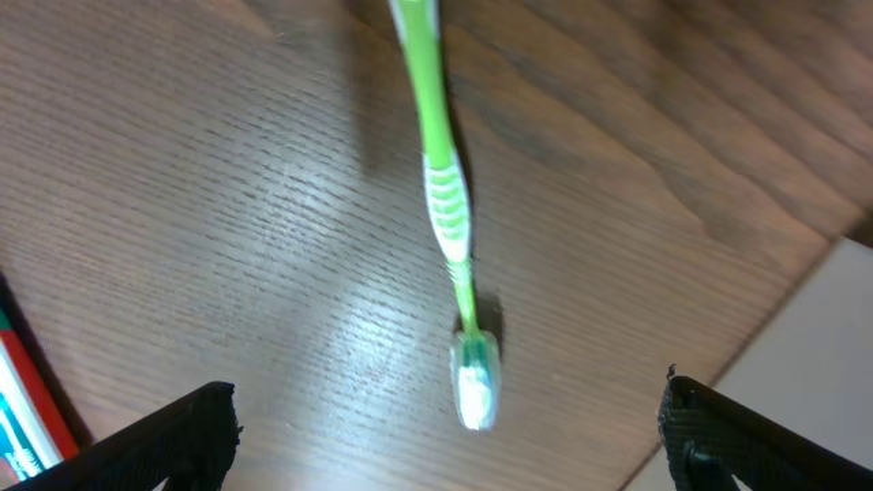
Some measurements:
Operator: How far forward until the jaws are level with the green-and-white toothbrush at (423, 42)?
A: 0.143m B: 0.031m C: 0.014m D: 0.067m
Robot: D
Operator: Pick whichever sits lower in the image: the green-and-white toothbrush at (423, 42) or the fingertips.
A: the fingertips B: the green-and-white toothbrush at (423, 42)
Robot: A
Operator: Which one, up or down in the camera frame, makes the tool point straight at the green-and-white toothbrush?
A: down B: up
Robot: B
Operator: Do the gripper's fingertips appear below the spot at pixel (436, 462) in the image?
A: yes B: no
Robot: B
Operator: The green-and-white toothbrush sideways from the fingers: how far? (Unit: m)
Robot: 0.004m left
